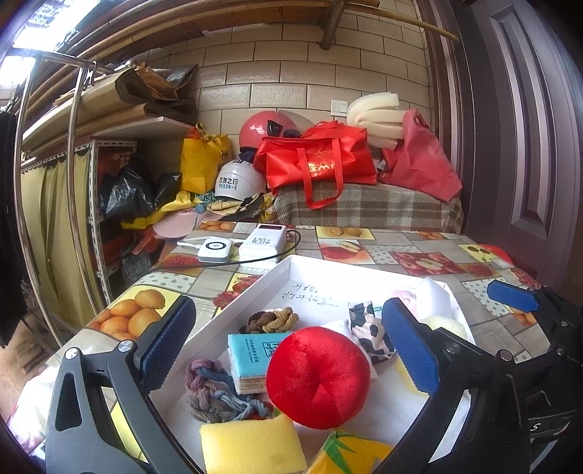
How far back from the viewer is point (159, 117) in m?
0.571

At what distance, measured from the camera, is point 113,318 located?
200 mm

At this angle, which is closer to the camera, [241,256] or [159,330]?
[159,330]

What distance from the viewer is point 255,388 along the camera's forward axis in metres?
0.141

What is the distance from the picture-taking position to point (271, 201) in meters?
0.785

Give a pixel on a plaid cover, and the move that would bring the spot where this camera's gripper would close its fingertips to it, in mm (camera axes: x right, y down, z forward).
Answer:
[382, 207], offset (324, -140, 588)

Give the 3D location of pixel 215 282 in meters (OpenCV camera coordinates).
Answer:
(-0.111, 0.067, 0.324)

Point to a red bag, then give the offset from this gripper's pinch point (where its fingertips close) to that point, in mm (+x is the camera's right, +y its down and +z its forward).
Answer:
(320, 160), offset (102, -284, 550)

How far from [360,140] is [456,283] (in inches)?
21.30

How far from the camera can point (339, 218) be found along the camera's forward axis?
74.2 cm

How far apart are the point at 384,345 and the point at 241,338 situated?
122mm

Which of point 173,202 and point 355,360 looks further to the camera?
point 173,202

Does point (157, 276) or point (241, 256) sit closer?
point (157, 276)

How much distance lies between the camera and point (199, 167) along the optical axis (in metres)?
0.777

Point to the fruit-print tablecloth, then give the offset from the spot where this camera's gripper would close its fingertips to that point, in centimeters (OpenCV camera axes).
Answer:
(419, 251), offset (32.4, -0.3, 35.8)

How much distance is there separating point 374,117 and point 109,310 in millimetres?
915

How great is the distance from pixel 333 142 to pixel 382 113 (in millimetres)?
253

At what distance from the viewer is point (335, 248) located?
488 millimetres

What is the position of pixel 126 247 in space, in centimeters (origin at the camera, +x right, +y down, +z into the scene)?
(-75.2, 4.1, 84.4)

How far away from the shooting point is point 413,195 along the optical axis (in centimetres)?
68.4
